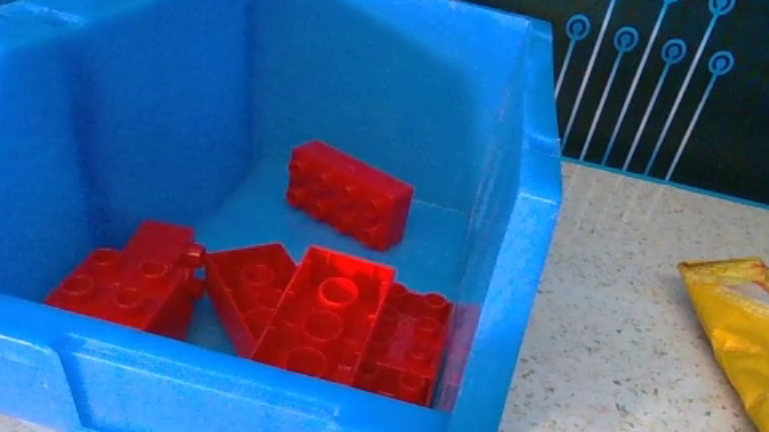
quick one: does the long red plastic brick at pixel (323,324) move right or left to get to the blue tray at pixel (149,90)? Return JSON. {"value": "left"}
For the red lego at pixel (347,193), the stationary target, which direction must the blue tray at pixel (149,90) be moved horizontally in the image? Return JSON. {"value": "right"}
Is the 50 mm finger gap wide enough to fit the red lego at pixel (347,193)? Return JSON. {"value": true}
